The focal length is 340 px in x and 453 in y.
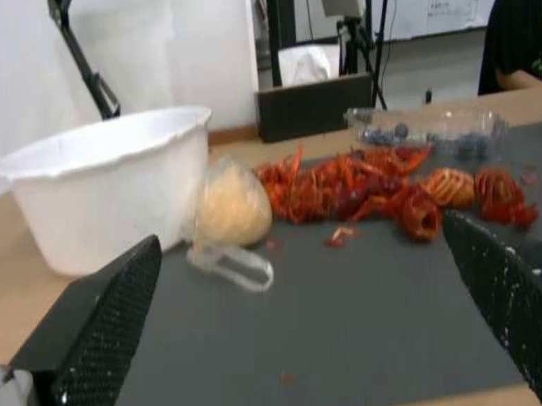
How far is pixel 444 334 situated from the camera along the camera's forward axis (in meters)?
0.213

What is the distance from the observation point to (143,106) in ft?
2.466

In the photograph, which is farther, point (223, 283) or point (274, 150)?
point (274, 150)

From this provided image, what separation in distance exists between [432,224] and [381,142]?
8.36 inches

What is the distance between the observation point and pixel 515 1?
62.99 inches

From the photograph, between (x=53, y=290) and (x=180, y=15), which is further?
(x=180, y=15)

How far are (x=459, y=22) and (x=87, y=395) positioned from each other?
297.6cm

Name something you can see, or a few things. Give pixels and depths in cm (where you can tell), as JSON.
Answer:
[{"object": "clear plastic tray", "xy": [424, 133]}, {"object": "white bowl", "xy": [103, 181], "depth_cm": 29.6}]

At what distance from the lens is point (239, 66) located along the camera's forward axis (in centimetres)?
70.8

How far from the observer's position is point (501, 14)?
5.376 feet

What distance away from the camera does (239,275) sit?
0.293 metres

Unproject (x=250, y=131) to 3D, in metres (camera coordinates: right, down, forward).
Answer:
(-0.045, -0.117, 0.744)

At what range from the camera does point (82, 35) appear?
2.329ft

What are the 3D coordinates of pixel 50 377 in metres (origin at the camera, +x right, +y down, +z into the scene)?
(-0.045, 0.027, 0.068)

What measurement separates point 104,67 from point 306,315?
0.678 meters

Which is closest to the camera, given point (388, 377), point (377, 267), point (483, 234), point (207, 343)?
point (483, 234)

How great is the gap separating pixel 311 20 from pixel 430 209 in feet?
8.246

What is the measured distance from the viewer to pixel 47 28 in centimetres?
69.8
